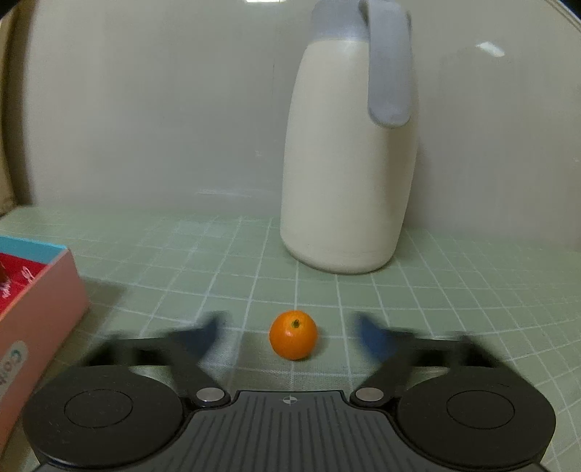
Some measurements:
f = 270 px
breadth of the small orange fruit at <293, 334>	1.2 in.
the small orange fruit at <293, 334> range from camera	5.9 in.
